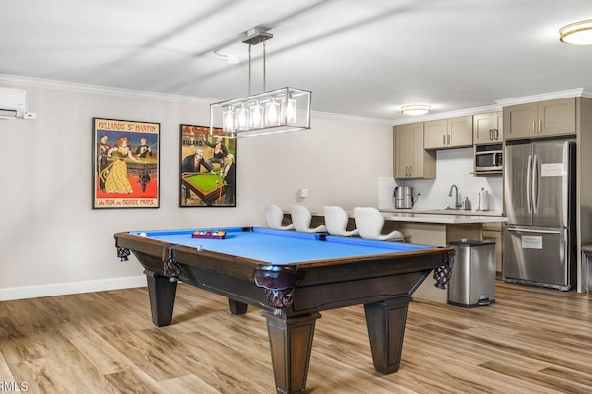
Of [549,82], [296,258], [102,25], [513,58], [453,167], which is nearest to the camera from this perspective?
[296,258]

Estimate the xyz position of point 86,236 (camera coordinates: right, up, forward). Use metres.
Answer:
(-2.39, -0.45, 6.00)

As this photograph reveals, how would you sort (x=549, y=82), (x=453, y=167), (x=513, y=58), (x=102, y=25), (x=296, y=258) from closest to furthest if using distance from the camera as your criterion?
(x=296, y=258)
(x=102, y=25)
(x=513, y=58)
(x=549, y=82)
(x=453, y=167)

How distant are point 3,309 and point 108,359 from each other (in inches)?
85.2

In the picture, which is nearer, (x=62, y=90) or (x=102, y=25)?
(x=102, y=25)

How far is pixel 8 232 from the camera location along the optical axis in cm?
555

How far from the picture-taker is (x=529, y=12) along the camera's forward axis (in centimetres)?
351

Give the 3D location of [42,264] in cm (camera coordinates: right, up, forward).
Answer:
(-276, -73, 574)

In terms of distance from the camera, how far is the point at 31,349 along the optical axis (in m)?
3.78

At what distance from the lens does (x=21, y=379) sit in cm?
318

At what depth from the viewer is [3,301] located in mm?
5460

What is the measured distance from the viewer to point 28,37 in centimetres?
416

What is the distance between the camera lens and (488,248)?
5.31 meters

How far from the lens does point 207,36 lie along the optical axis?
411cm

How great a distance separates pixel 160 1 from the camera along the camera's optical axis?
336 cm

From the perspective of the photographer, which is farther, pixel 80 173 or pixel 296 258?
pixel 80 173

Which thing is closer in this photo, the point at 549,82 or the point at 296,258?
the point at 296,258

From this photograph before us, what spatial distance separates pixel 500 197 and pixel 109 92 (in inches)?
215

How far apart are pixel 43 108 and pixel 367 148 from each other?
479cm

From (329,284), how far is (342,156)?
214 inches

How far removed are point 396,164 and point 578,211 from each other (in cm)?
319

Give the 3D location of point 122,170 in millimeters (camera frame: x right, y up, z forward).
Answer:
(-2035, 310, 6184)

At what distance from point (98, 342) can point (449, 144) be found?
18.8 feet
